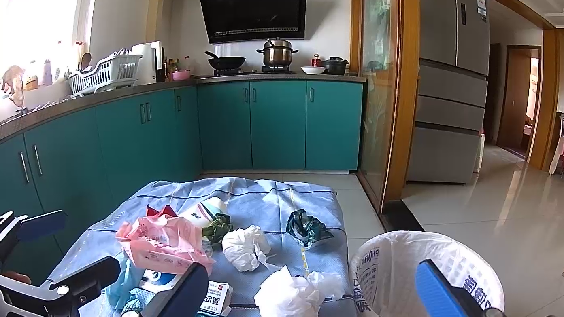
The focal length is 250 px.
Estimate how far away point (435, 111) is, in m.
1.645
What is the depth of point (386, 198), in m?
1.572
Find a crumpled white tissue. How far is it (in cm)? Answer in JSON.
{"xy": [291, 305], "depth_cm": 23.7}
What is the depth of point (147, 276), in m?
0.278
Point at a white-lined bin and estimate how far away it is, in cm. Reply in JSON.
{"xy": [391, 288], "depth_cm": 50.3}
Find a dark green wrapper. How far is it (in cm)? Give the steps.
Location: (307, 228)
Endpoints: (297, 241), (317, 218)
Span in pixels = √((317 − 297)² + (241 − 218)²) = 30 px
Real span ≈ 5.2 cm
Distance from the camera = focal length × real span / span in pixels = 250 × 5.2 / 30 = 43.3 cm
